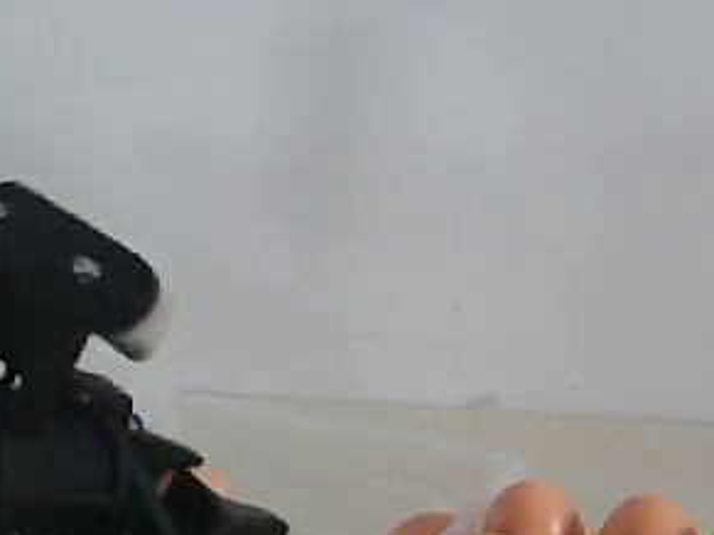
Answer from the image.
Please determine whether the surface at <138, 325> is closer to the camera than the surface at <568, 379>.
Yes
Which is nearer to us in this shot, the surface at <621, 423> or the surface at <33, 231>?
The surface at <33, 231>
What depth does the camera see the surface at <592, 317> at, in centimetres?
68.8 centimeters
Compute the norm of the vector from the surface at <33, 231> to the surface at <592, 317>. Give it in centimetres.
40.2 centimeters
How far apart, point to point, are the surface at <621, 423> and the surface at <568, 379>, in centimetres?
4.1 centimeters
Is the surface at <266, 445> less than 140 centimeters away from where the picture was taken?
Yes
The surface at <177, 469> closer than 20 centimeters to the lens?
No
